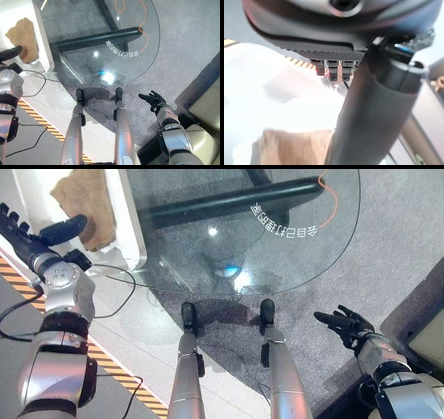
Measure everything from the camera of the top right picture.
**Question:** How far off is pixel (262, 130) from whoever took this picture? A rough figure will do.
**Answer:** 15cm.

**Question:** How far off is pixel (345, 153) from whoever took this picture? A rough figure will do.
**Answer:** 7cm.

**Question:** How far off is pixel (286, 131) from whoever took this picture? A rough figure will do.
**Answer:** 17cm.

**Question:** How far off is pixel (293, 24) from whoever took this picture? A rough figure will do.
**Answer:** 5cm.

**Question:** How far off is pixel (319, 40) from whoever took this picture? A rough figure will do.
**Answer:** 6cm.

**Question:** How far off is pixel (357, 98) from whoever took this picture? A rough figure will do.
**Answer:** 6cm.

